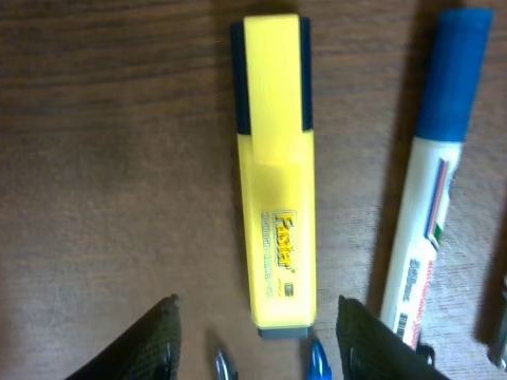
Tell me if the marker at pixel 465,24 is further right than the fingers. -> yes
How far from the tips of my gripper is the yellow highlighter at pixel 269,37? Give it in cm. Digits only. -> 7.8
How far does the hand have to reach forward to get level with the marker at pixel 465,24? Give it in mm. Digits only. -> 39
